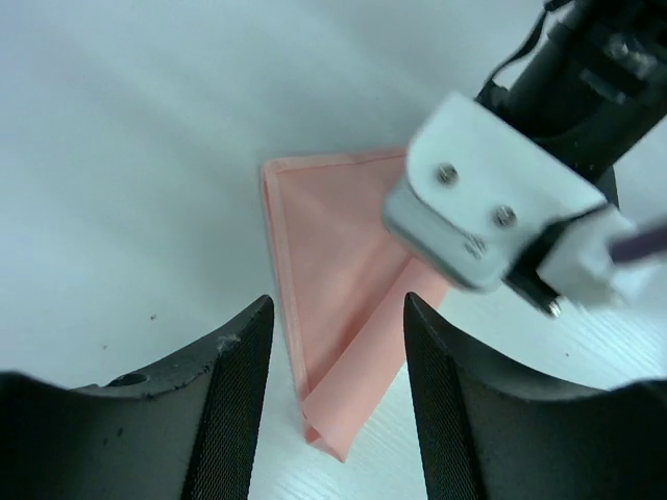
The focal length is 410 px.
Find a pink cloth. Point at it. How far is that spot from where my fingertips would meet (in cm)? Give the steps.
Where the fingertips would meet: pixel (334, 303), depth ≈ 14.9 cm
Pink cloth: pixel (346, 275), depth ≈ 26.9 cm
Forward = object depth − fingertip depth = 26.9 − 14.9 = 12.0 cm
Right of the fingertips ≈ 0.6 cm
Down from the fingertips ≈ -0.3 cm
Total distance = √(forward² + right² + down²) = √(12.0² + 0.6² + (-0.3)²) = 12.0 cm
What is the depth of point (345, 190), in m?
0.279
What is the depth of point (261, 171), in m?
0.266
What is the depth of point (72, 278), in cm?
22.6
